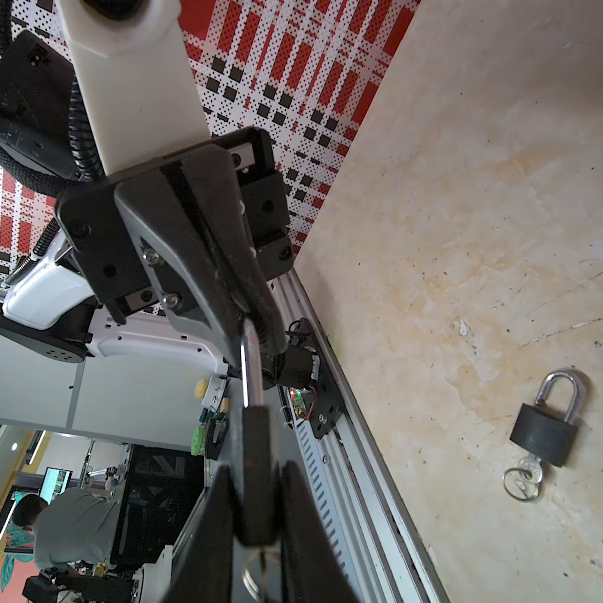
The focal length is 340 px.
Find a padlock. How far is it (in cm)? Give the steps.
Position in the image: (544, 434)
Edge pixels: (535, 454), (568, 370)
Apparent span = √((568 − 535)² + (454 − 370)²) = 90 px
Real span ≈ 6.0 cm
Distance = focal length × real span ÷ apparent span = 340 × 6.0 ÷ 90 = 22.7 cm
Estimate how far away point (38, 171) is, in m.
0.21
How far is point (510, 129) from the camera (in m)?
0.33
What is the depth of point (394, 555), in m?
0.33
